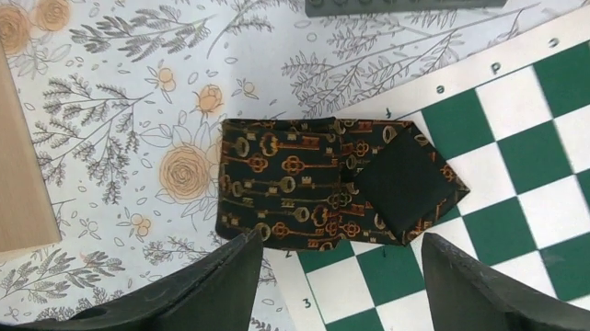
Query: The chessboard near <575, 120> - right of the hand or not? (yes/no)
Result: yes
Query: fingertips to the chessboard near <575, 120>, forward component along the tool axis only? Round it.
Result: approximately 11 cm
